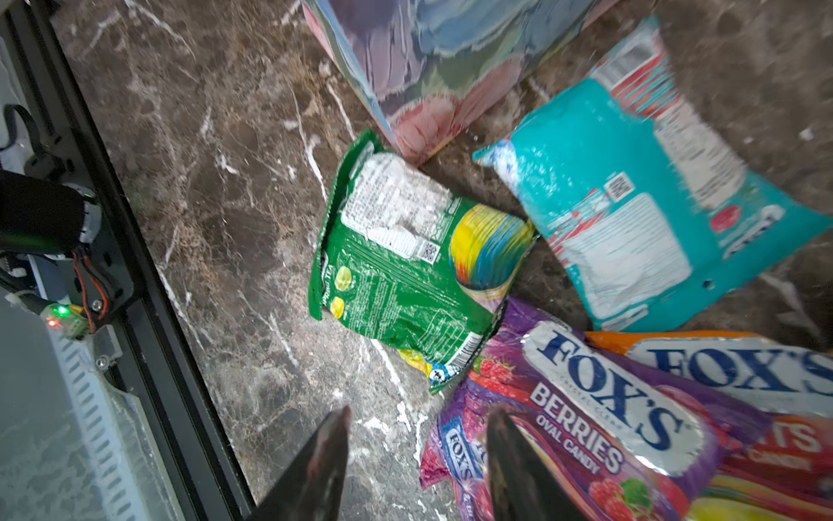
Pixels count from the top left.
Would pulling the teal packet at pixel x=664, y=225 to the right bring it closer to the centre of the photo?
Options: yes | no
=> no
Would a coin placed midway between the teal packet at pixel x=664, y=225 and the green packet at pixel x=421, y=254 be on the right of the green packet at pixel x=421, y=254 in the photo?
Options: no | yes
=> yes
